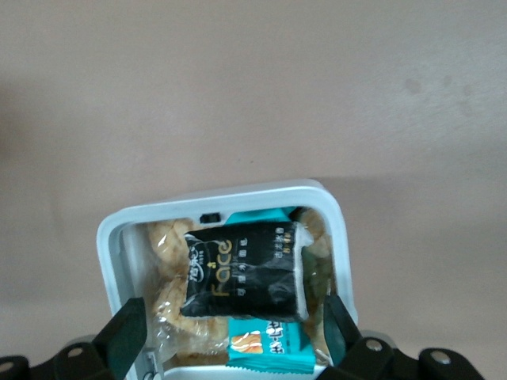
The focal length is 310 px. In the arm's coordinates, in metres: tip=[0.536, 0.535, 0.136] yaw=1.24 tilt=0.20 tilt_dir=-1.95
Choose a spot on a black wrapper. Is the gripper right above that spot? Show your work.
Black wrapper: at (245, 269)
Where the gripper would land: (238, 297)
Gap right in the picture ≈ 0.004 m
Gap up in the picture ≈ 0.016 m
Picture right, in the arm's axes = (cos(yaw), sin(yaw)) = (cos(1.24), sin(1.24)) = (0.325, 0.946)
Picture up, in the arm's axes = (-sin(yaw), cos(yaw)) = (-0.946, 0.325)
Move = gap right × picture right + gap up × picture up = 0.004 × (0.325, 0.946) + 0.016 × (-0.946, 0.325) = (-0.014, 0.009) m
Target = tip + move = (0.536, 0.535) + (-0.014, 0.009) = (0.522, 0.544) m
Distance to move = √((-0.014)² + 0.009²) = 0.017 m
Lined up (within 0.02 m)? 0.017 < 0.02, so yes
